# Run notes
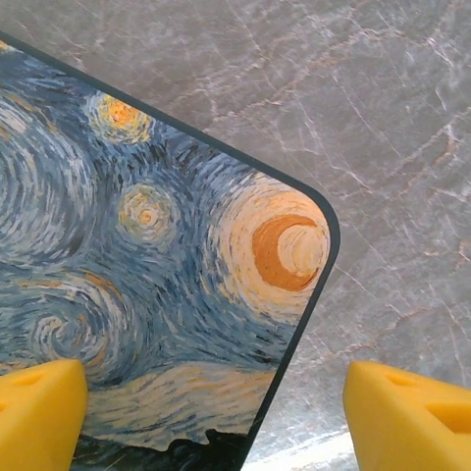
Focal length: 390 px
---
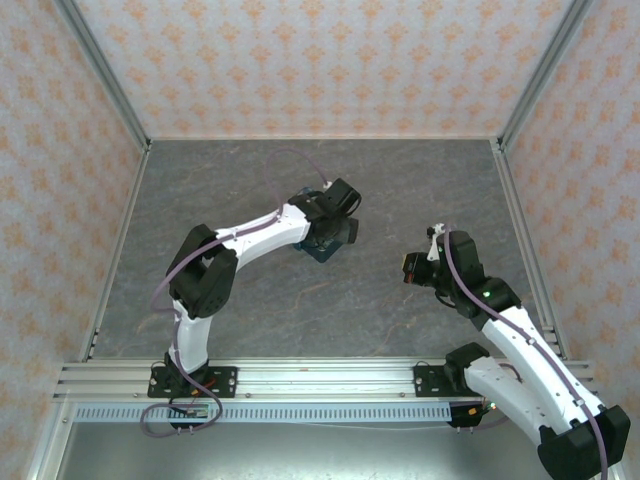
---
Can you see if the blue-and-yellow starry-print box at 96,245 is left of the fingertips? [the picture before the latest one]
yes
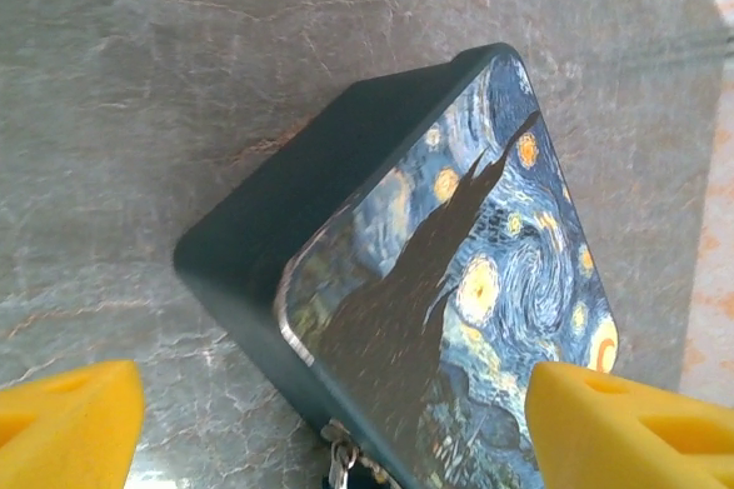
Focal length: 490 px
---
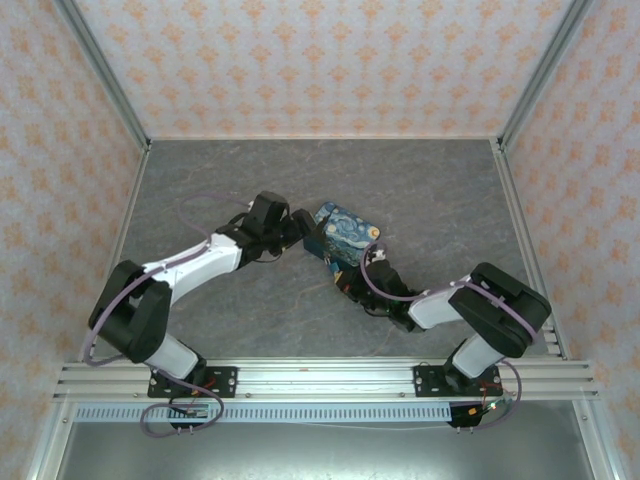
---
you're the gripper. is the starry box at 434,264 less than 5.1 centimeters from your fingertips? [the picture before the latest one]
no
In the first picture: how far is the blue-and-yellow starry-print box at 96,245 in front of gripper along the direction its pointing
about 1.4 centimeters
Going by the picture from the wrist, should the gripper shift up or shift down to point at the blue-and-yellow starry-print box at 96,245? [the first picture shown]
up
